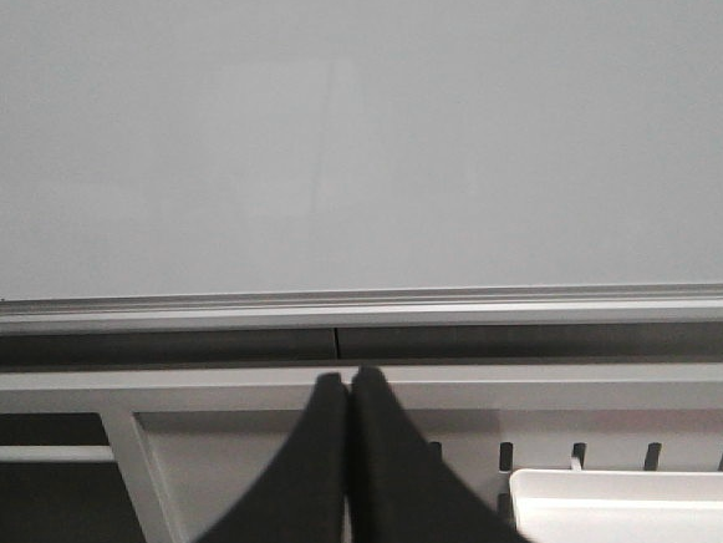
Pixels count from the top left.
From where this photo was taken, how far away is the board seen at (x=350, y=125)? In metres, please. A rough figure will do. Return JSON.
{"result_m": 0.26}
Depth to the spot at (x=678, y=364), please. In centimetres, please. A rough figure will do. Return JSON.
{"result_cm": 32}
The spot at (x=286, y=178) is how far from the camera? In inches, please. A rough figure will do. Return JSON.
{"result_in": 11}
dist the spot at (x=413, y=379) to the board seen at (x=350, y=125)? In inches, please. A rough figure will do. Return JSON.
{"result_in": 5}
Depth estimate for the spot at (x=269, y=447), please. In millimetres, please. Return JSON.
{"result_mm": 362}
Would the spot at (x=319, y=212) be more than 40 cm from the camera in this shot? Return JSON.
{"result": false}
